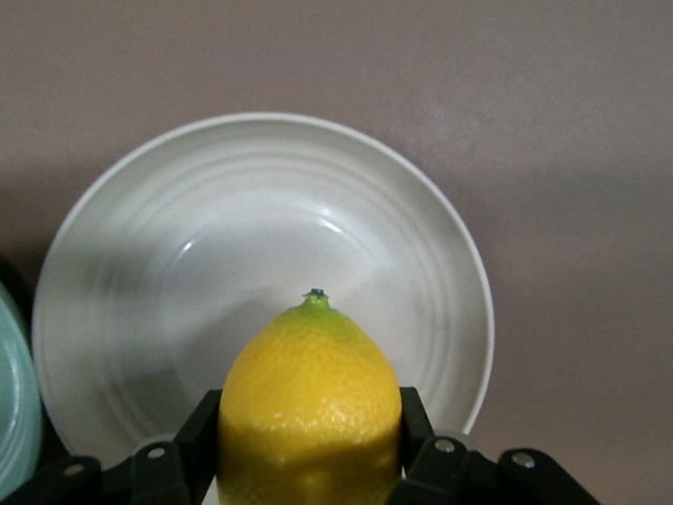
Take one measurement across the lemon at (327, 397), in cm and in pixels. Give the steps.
Physical span ~ 5.6 cm
Endpoints: (221, 397), (400, 397)
Span in pixels = 400 - 221 = 179 px
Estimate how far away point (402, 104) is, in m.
0.182
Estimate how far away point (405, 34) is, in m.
0.179
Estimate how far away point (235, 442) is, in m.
0.115
